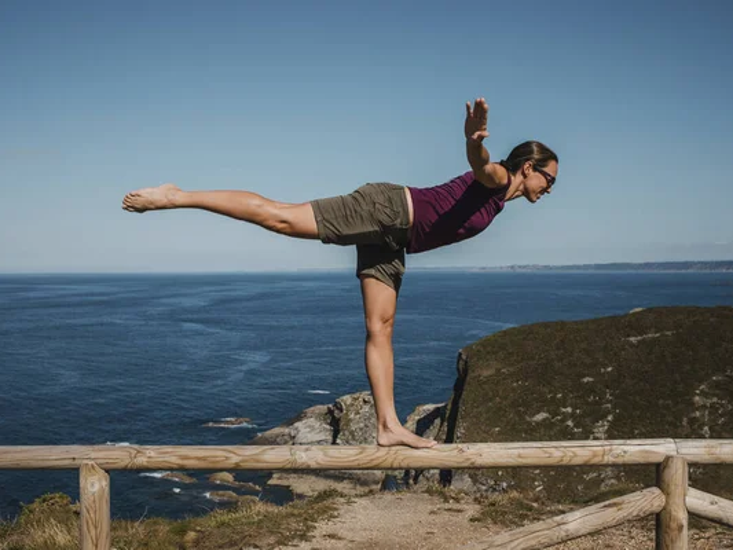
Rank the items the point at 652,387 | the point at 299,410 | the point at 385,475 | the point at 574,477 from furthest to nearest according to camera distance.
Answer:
the point at 299,410 → the point at 385,475 → the point at 652,387 → the point at 574,477

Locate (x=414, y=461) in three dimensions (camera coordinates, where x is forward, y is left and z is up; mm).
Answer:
(4396, -342, -1324)

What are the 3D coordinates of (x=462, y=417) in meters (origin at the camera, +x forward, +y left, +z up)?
(20.66, -3.21, -4.75)

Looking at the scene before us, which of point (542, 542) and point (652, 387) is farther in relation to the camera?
point (652, 387)

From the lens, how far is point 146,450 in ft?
14.0

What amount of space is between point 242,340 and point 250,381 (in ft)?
71.7

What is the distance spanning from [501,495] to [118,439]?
26037mm

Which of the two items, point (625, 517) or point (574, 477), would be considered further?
point (574, 477)

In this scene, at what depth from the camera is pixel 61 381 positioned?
4840 centimetres

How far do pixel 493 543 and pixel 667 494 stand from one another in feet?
4.83

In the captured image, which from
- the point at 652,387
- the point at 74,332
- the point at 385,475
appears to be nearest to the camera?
the point at 652,387

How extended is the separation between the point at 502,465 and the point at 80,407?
1637 inches

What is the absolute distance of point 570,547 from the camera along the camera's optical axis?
9.37m

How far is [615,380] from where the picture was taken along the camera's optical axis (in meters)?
21.0

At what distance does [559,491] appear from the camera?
16.7 m

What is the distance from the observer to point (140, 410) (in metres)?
40.3

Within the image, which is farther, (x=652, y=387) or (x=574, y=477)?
(x=652, y=387)

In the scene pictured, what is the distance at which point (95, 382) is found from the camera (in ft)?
158

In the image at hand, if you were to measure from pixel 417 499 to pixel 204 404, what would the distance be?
31406 mm

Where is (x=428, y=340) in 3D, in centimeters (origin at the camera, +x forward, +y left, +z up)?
(6948, -695, -734)

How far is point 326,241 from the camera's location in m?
4.53

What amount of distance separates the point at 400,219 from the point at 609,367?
19.4m

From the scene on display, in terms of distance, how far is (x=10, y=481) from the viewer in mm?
27676
